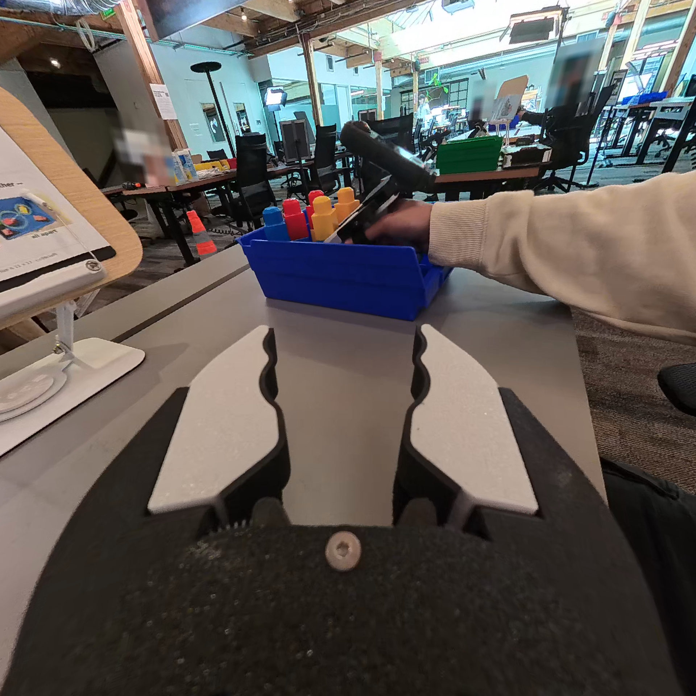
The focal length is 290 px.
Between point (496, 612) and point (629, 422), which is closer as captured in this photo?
point (496, 612)

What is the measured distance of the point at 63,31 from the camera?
15.075ft

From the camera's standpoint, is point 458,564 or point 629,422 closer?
point 458,564

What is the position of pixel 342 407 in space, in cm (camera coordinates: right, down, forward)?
(-0.6, 5.7, 27.7)

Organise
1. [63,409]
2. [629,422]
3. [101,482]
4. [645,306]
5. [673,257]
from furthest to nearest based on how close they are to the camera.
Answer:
[629,422], [63,409], [645,306], [673,257], [101,482]

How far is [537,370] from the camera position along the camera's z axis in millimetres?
284

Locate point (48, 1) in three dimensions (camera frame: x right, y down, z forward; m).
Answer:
(-3.508, -4.056, 3.419)

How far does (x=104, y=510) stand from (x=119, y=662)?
2.9 cm

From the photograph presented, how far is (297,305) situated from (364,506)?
0.331 meters

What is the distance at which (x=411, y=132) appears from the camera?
2398 mm

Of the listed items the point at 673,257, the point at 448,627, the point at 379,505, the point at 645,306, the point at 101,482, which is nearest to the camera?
the point at 448,627

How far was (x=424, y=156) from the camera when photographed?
1.619 m

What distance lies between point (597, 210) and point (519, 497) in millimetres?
346

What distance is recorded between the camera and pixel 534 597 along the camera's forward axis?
4.4 cm

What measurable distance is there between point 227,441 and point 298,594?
0.039m

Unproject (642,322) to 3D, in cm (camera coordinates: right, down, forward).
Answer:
(29.5, -2.6, 29.2)

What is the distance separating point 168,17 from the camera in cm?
390.8

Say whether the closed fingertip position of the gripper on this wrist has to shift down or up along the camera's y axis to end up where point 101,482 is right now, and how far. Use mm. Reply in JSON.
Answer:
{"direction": "down", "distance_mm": 38}

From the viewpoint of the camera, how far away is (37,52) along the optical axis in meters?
4.986

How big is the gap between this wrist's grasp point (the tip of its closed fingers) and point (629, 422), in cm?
136.5

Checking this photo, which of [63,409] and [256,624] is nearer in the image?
[256,624]

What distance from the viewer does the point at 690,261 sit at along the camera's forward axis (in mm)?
244

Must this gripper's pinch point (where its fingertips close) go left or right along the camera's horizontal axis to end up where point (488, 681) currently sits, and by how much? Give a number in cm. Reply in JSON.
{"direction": "right", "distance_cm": 1.9}

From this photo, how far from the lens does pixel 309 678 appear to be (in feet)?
0.121

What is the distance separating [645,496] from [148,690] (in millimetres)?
451

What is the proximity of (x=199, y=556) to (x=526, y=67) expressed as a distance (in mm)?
7277

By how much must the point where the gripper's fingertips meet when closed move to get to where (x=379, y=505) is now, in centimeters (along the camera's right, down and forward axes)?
(2.3, 11.8, 5.7)
